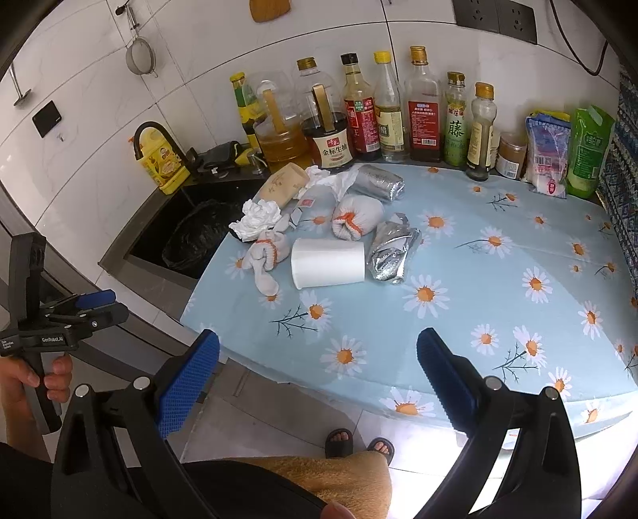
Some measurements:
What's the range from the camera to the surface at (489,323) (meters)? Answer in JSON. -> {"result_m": 0.247}
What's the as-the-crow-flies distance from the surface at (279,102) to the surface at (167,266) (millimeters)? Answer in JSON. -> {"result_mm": 483}
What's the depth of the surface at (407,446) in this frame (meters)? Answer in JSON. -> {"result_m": 0.802}
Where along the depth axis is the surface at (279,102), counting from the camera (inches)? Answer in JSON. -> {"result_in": 16.5}
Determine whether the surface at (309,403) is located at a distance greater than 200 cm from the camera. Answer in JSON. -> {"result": false}
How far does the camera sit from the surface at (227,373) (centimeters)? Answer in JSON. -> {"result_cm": 121.9}
